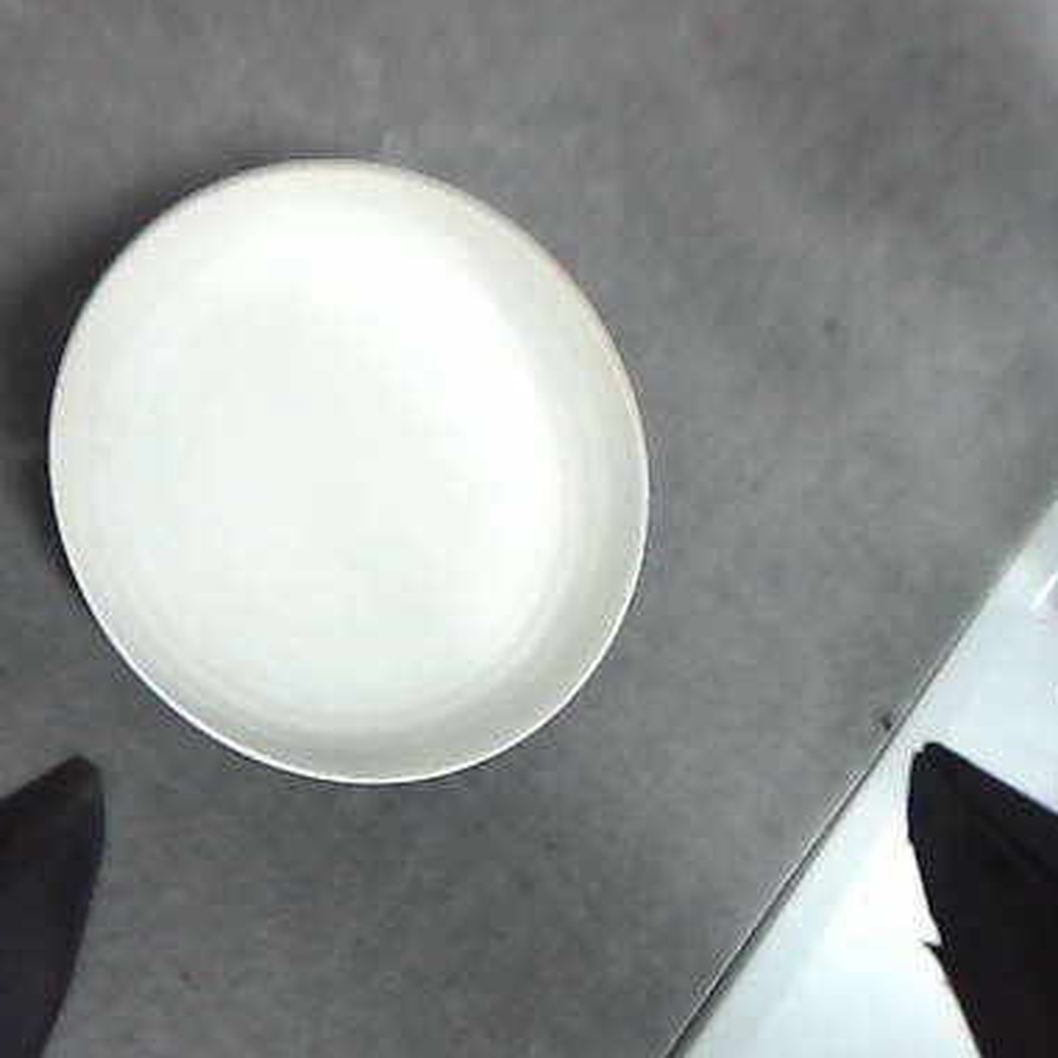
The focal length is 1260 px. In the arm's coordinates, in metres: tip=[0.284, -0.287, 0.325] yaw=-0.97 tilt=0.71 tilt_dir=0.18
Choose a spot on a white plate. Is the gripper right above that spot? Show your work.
White plate: pixel (352, 483)
Spot straight below the gripper: (198, 829)
Gap right in the picture ≈ 0.042 m
Gap up in the picture ≈ 0.113 m
Picture right, in the arm's axes = (cos(yaw), sin(yaw)) = (cos(-0.97), sin(-0.97)) = (0.565, -0.825)
Picture up, in the arm's axes = (-sin(yaw), cos(yaw)) = (0.825, 0.565)
Move = gap right · picture right + gap up · picture up = 0.042 · (0.565, -0.825) + 0.113 · (0.825, 0.565) = (0.117, 0.029) m
Goal = tip + move = (0.284, -0.287) + (0.117, 0.029) = (0.401, -0.258) m
Distance to move = √(0.117² + 0.029²) = 0.121 m
Lined up (within 0.02 m)? 0.121 ≥ 0.02, so no
